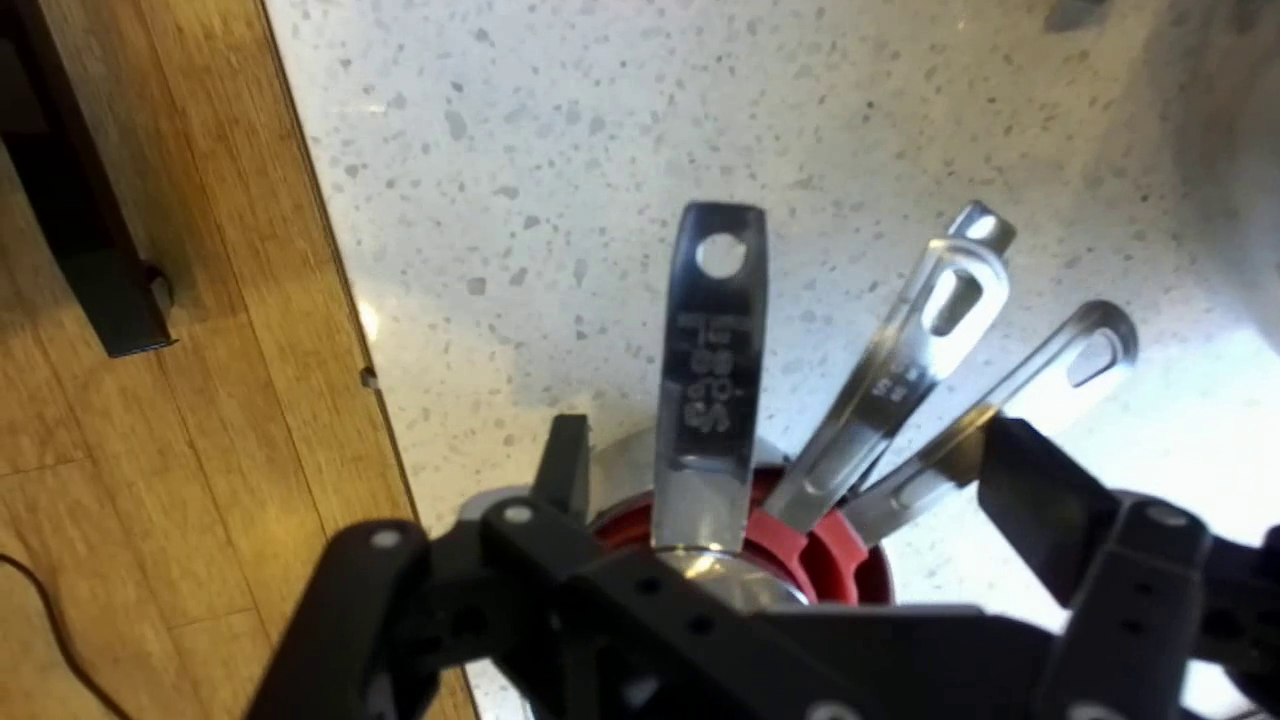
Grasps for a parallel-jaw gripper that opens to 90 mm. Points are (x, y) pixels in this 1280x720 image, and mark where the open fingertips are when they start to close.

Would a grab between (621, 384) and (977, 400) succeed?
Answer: Yes

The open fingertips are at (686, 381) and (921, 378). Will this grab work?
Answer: No

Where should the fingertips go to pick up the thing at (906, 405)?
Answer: [[621, 376], [979, 384]]

